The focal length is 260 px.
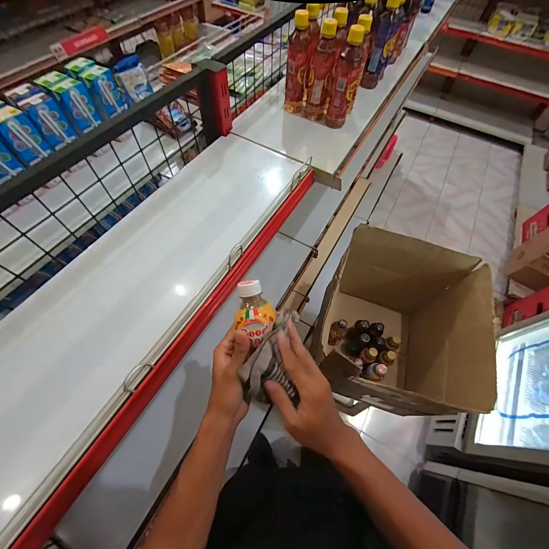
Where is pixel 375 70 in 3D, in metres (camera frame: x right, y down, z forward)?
(0.290, -0.587, 0.754)

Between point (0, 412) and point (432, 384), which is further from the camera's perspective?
point (432, 384)

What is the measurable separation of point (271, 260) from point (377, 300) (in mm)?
489

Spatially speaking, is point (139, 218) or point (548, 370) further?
point (548, 370)

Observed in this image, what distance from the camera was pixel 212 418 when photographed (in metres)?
0.340

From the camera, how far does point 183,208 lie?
532mm

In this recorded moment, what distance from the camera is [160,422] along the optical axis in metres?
0.616

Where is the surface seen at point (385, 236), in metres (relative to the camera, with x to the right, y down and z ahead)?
(0.341, -0.117, 0.803)

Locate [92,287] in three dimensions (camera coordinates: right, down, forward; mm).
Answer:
(-305, 22, 439)

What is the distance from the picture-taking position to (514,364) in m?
1.096

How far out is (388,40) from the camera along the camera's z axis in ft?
2.346

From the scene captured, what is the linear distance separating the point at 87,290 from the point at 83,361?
0.114 meters

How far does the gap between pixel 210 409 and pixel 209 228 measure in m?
0.326

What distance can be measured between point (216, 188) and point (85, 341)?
0.375 meters

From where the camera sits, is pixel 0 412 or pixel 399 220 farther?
pixel 399 220

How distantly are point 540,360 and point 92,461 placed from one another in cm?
152.9

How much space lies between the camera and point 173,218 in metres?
0.518

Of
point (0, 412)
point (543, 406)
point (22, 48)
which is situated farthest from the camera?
point (22, 48)

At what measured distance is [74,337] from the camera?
1.329ft

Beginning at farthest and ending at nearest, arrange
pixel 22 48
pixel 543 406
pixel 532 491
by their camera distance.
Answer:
pixel 22 48 > pixel 543 406 > pixel 532 491

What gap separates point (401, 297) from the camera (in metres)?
1.011

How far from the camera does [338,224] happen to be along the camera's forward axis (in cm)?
136.5

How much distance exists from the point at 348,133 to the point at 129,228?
0.589 m
